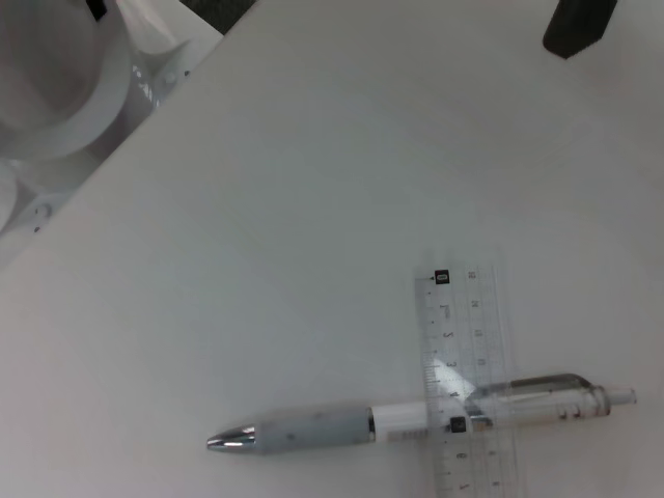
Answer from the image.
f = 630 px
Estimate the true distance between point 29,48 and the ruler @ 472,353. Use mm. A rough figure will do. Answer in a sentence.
I get 474 millimetres.
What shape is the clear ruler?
A long, thin rectangle
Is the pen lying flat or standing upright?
The pen is lying flat on the white surface.
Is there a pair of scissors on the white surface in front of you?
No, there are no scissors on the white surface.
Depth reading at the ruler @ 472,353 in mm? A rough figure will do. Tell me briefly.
Approximately 225 millimetres.
